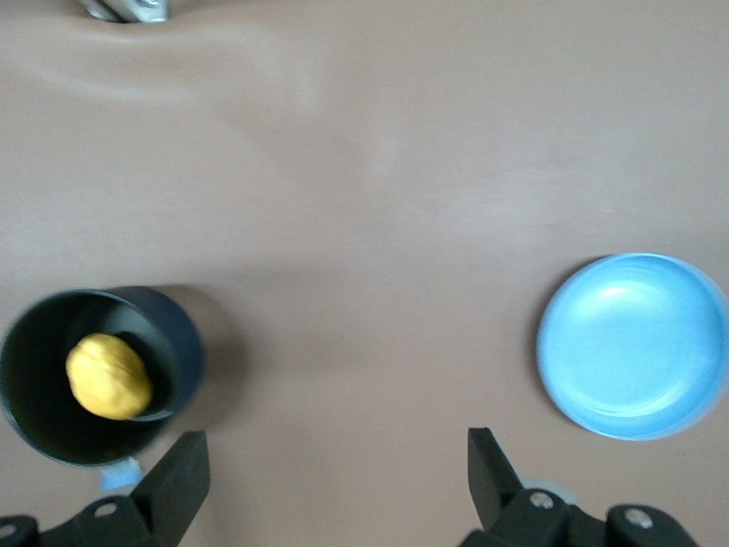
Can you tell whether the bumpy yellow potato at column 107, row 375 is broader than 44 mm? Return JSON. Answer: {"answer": true}
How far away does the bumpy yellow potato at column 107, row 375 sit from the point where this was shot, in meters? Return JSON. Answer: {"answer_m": 0.420}
